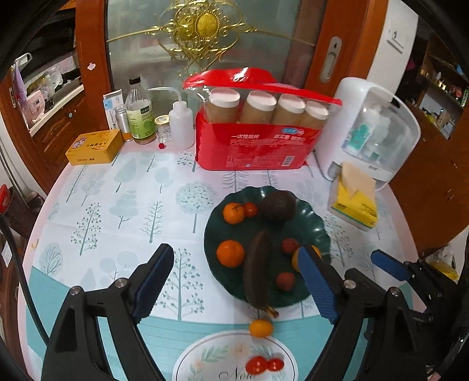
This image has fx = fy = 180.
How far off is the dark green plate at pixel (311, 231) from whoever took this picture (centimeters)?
33.9 centimeters
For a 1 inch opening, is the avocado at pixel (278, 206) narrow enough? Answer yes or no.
No
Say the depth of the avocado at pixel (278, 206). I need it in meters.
0.322 meters
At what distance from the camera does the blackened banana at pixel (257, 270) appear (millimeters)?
252 millimeters
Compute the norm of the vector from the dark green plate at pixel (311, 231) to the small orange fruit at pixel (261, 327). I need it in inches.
8.3 inches
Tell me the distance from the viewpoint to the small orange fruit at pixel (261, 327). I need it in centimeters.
21.4 centimeters
